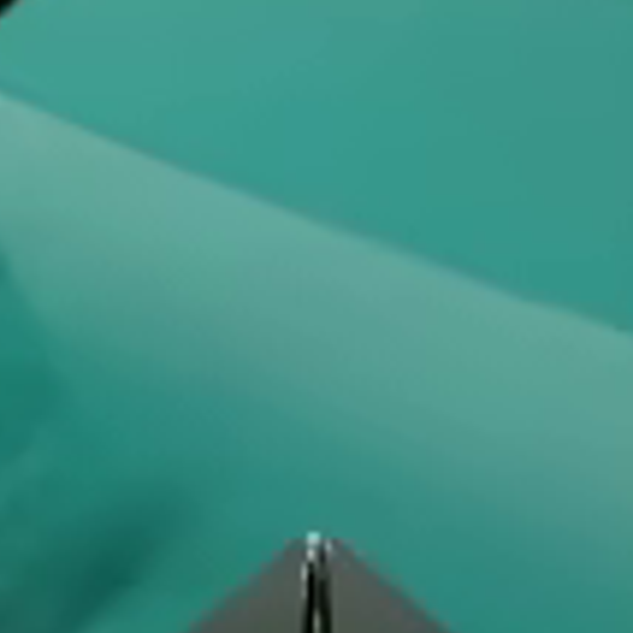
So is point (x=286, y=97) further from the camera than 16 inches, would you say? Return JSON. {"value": true}
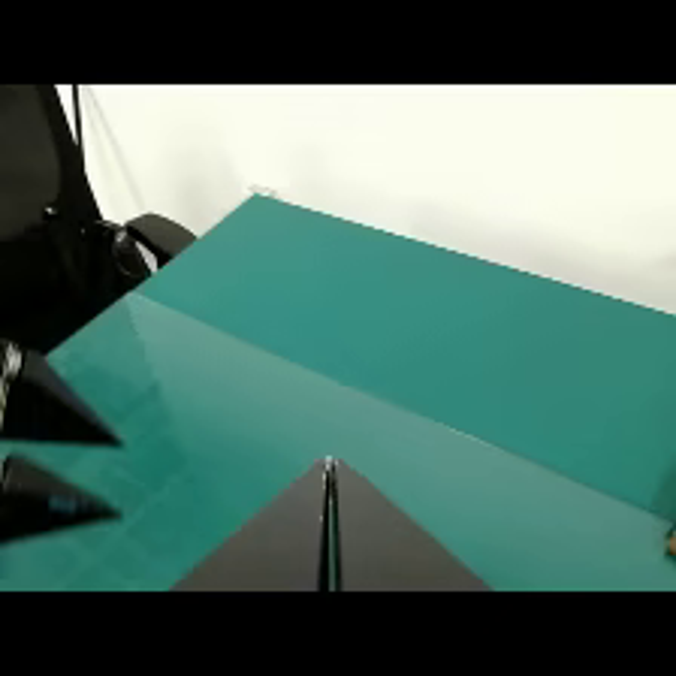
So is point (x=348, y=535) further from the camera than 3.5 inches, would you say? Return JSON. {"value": true}
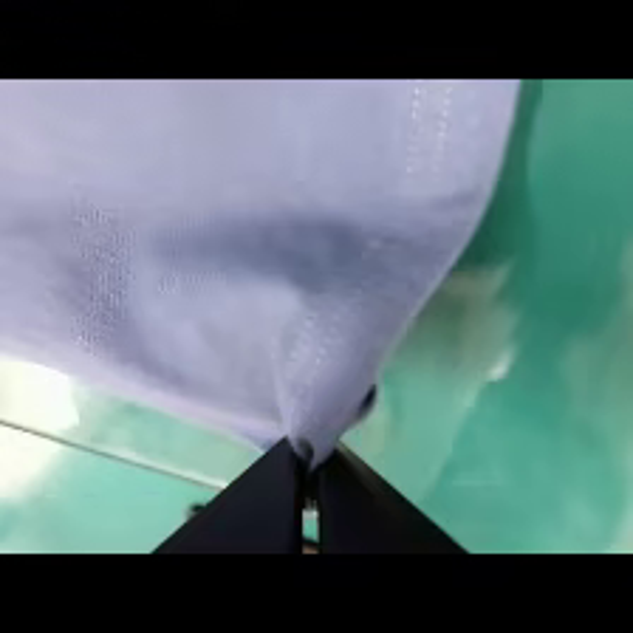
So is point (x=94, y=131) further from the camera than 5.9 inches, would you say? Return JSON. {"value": true}
